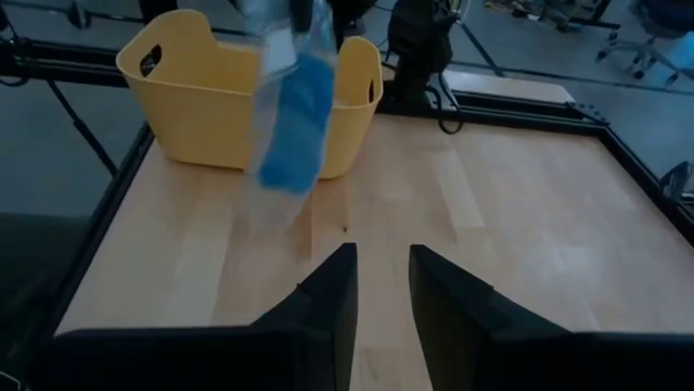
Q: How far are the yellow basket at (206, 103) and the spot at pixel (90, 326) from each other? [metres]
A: Approximately 0.219 metres.
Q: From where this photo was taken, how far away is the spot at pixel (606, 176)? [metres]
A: Approximately 0.553 metres.
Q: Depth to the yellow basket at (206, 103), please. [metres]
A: Approximately 0.345 metres.
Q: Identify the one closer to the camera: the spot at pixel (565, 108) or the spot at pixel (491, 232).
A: The spot at pixel (491, 232).
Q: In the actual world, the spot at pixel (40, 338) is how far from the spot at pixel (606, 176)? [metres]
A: Approximately 0.723 metres.
